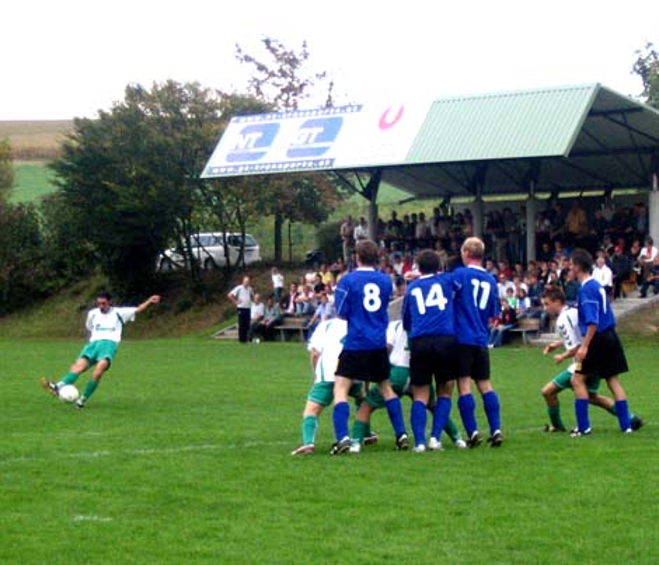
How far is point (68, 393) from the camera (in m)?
17.062
